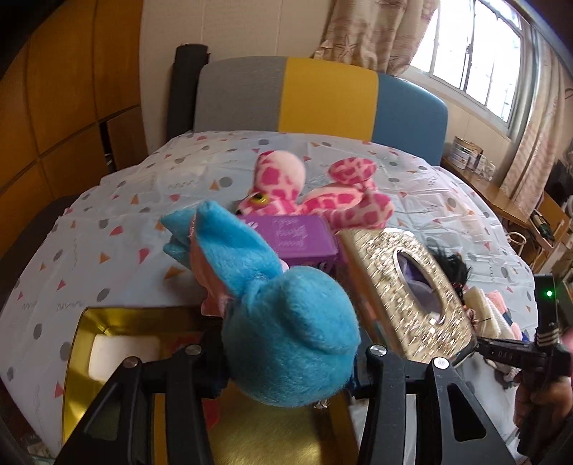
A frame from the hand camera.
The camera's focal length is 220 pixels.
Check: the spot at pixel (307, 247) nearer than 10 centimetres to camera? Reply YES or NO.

NO

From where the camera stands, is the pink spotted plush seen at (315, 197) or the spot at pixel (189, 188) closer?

pink spotted plush seen at (315, 197)

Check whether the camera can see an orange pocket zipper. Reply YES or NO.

NO

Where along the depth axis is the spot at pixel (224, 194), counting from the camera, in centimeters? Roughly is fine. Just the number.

43

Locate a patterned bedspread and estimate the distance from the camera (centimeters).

(107, 222), 35 centimetres

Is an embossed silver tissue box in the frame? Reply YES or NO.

YES

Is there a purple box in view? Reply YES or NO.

YES

